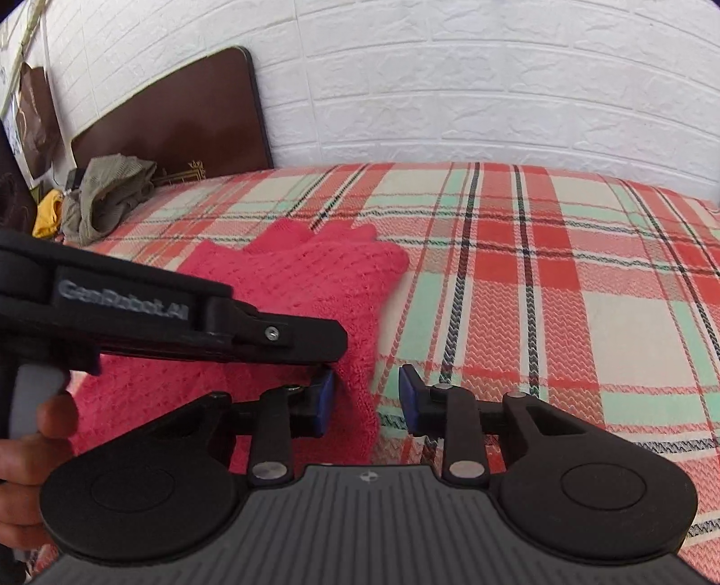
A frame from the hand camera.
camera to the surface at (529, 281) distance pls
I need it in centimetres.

22.2 cm

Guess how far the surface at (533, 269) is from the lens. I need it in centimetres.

23.0 cm

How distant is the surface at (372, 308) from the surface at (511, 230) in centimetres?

15.4 cm

